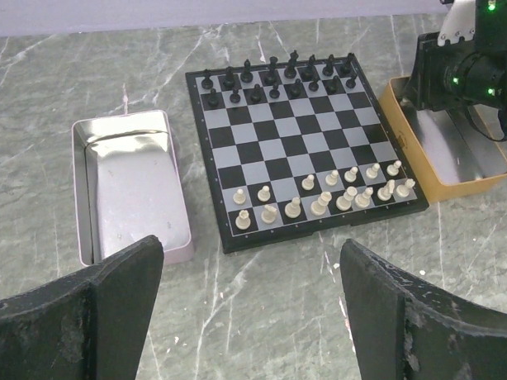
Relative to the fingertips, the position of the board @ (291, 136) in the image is higher.
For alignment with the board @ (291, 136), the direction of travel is right.
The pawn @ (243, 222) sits 28 centimetres from the gripper's fingertips.
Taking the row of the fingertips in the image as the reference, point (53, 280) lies below it.
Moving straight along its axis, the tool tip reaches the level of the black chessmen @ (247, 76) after 40 centimetres.
